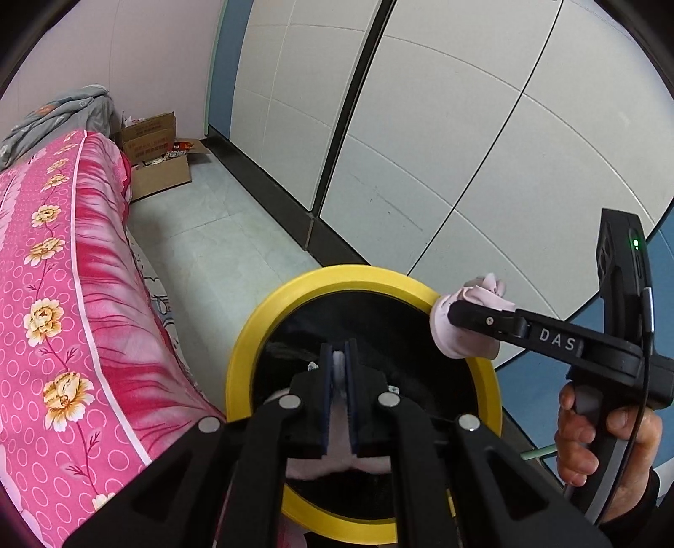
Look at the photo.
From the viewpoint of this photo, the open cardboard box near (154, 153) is 93.3 centimetres away.
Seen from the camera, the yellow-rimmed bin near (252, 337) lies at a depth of 19.7 centimetres.
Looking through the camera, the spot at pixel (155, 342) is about 21.0 centimetres away.
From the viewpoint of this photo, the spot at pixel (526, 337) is 10.5 centimetres away.
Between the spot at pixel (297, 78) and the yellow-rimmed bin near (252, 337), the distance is 84.6 centimetres.
